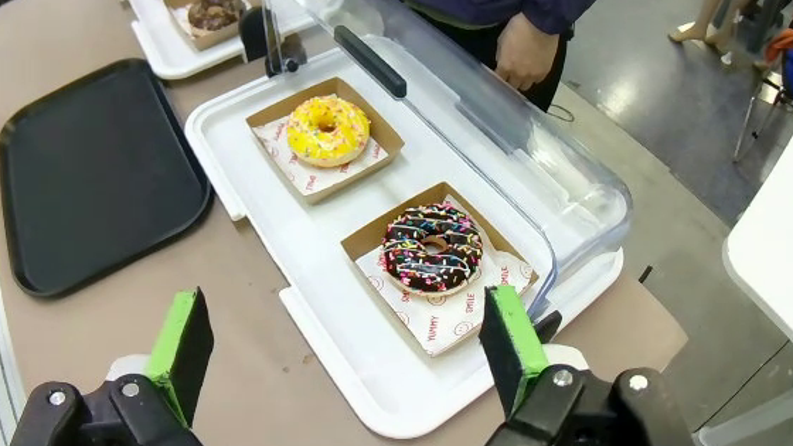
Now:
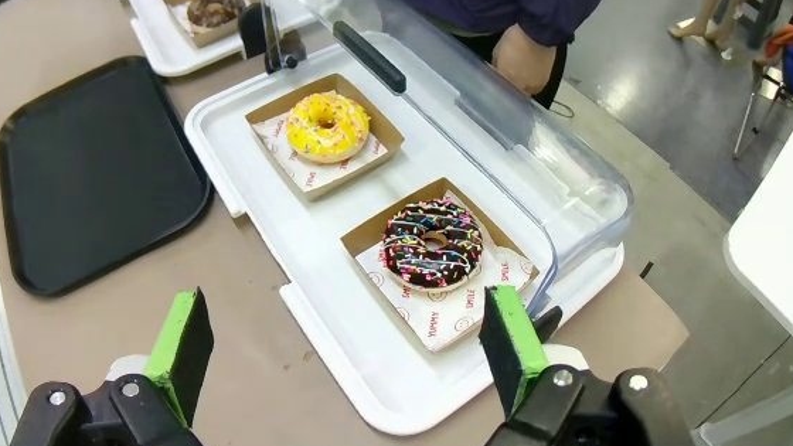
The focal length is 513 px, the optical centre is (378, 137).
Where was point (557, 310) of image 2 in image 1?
[556, 315]
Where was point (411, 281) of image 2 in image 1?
[410, 285]
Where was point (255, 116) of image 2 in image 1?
[256, 120]
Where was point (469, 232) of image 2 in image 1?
[469, 237]
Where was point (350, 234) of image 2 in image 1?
[350, 238]
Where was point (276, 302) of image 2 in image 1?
[276, 305]
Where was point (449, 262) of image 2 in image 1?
[449, 266]
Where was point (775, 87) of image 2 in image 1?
[775, 91]
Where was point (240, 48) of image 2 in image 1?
[240, 51]
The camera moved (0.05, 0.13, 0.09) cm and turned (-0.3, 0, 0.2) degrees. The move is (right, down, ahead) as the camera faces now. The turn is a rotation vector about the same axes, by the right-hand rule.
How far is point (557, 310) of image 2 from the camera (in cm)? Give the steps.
In image 1: (556, 315)
Lens distortion: too large to triangulate
Depth ≈ 40.2 cm
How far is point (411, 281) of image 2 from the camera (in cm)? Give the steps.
In image 1: (410, 285)
Lens distortion: small
Corrected for the turn = (410, 285) rotated by (0.3, 0, -0.2) degrees = (410, 282)
Parallax in x = 410 - 411 = -1 px, too small to triangulate
Depth ≈ 44.2 cm
